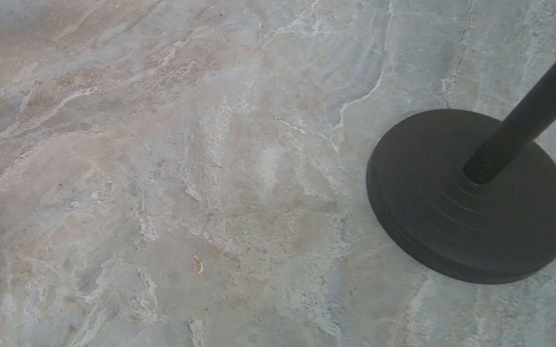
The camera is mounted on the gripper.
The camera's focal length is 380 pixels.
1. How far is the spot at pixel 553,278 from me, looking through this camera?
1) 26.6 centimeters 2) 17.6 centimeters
1
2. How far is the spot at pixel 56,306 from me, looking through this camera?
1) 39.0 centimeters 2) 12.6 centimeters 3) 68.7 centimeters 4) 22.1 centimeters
4
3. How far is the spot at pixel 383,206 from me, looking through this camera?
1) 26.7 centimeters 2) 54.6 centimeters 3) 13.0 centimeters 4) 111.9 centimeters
1
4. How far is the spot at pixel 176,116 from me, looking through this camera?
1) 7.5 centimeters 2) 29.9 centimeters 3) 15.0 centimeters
2
